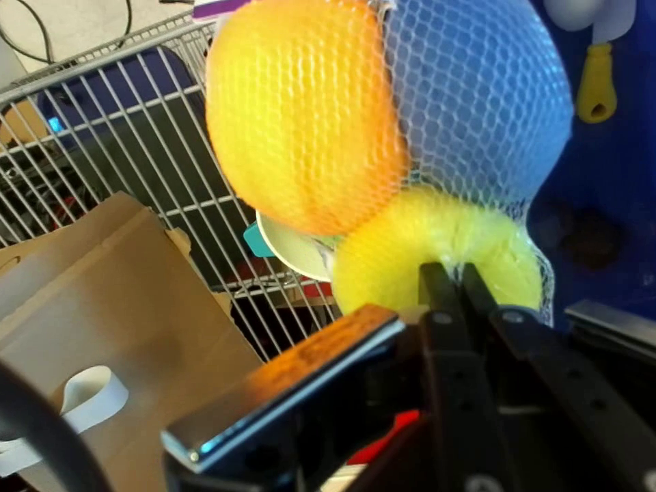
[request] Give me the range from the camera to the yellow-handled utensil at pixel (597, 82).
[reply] Approximately 33.6 cm.
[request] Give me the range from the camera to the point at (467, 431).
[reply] Approximately 7.9 cm.
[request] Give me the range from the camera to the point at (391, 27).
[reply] Approximately 15.2 cm.
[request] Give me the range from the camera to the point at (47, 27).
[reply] Approximately 117.3 cm.
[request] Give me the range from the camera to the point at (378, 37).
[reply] Approximately 15.4 cm.
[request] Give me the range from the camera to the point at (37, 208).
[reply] Approximately 67.0 cm.
